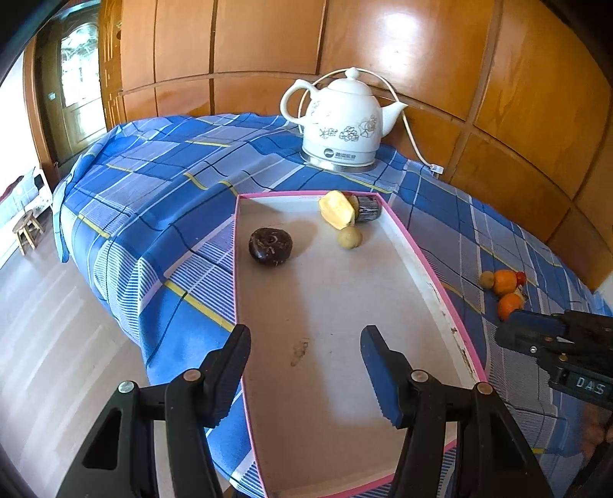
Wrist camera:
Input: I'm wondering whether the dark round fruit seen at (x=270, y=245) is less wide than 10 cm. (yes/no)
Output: Yes.
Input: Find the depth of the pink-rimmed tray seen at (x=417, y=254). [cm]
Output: 23.4 cm.
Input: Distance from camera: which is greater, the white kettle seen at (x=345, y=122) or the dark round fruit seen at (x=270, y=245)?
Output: The white kettle.
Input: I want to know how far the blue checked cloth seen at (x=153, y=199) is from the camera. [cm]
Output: 27.9 cm.
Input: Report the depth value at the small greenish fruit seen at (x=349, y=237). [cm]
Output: 24.8 cm.
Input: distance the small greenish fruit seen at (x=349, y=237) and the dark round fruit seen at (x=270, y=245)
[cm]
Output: 8.6 cm.
